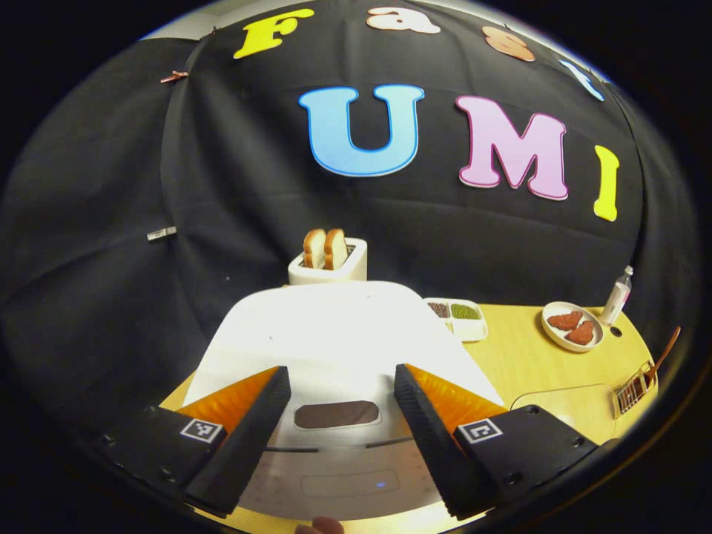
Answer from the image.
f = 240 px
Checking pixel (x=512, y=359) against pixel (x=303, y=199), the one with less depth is pixel (x=512, y=359).
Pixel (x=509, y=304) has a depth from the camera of 588 mm.
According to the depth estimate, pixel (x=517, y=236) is 524 mm from the camera.
